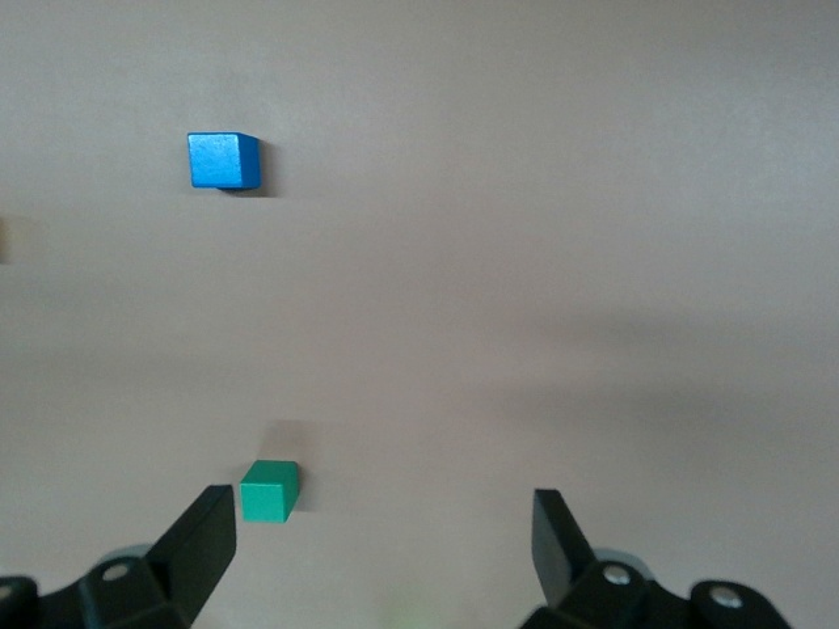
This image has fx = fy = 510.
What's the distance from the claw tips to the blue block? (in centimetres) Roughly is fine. around 41 cm
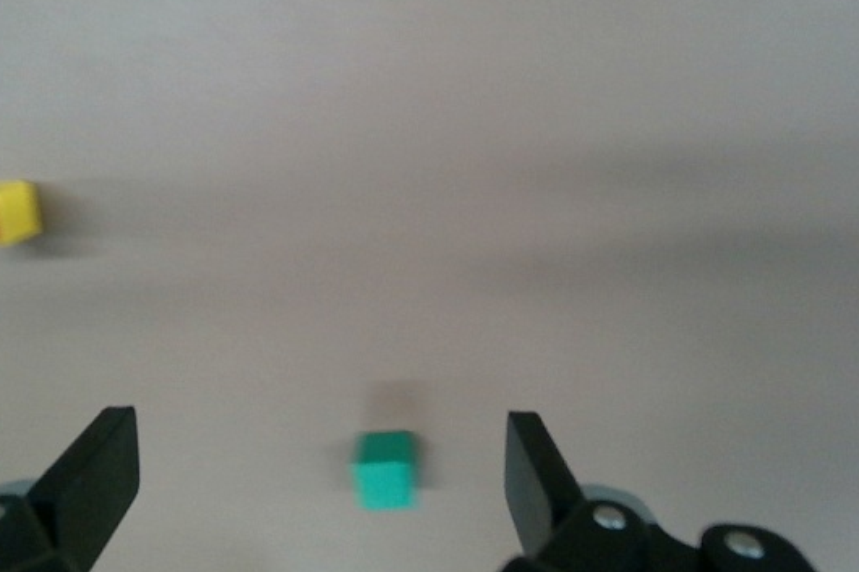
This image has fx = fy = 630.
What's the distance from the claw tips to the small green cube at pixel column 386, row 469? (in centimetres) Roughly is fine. around 42 cm
